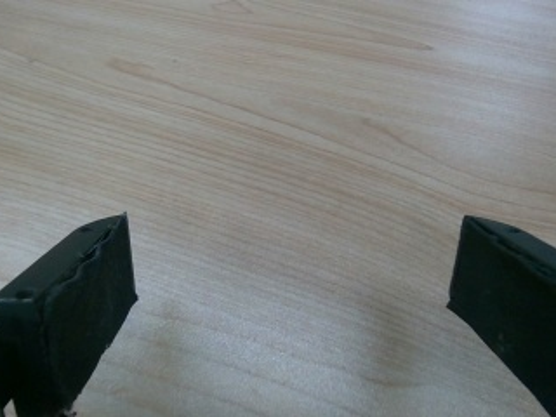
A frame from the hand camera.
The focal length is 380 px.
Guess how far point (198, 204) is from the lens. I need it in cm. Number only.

13.5

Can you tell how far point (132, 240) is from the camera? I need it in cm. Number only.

12.7

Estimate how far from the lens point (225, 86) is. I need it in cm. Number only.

16.5

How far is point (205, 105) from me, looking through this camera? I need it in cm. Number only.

15.9

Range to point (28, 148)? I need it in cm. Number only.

14.2

